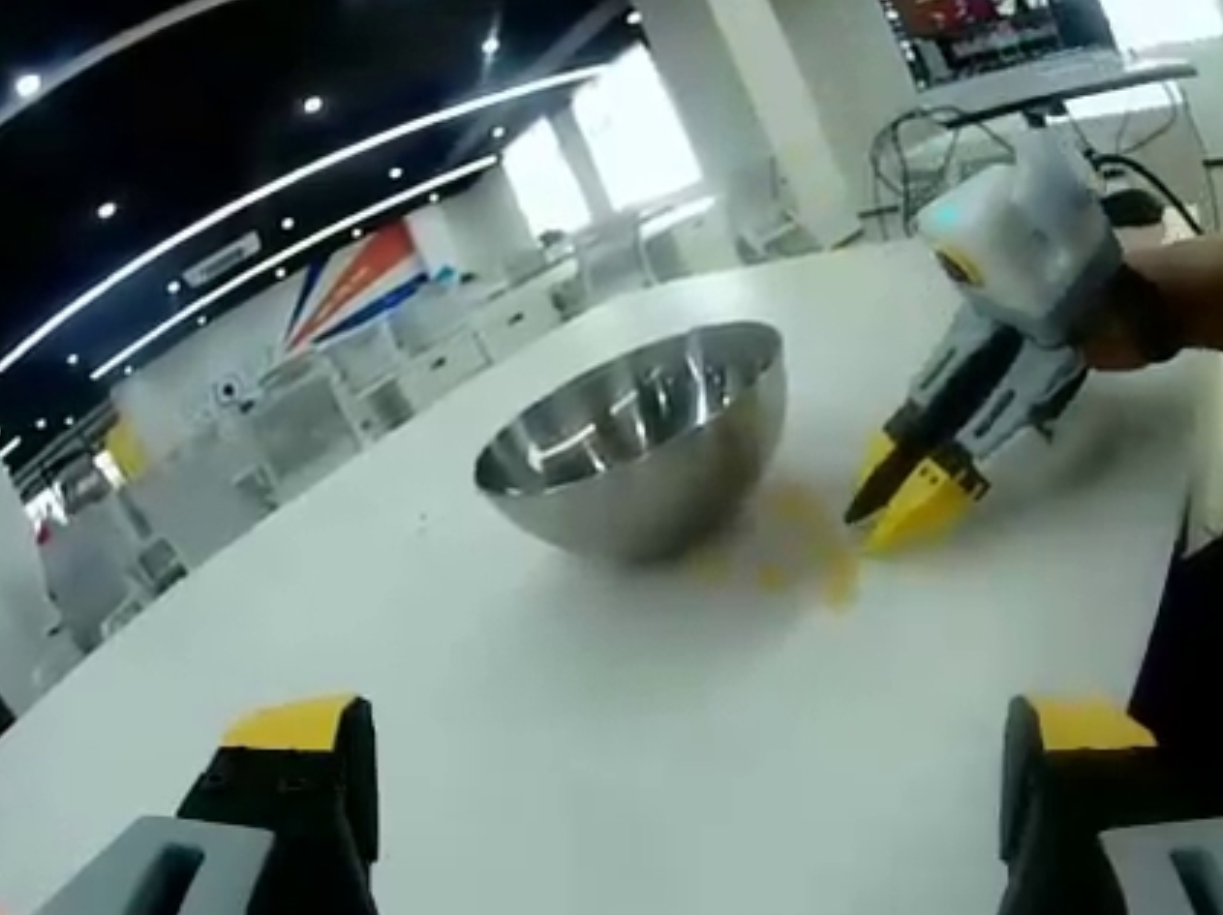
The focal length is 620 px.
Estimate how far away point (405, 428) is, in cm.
108.1
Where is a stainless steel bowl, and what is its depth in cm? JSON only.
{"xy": [663, 486], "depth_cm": 27.4}
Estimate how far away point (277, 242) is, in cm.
502.1
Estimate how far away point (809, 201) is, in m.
3.86
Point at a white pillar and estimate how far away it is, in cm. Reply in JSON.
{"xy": [730, 68], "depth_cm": 361.5}
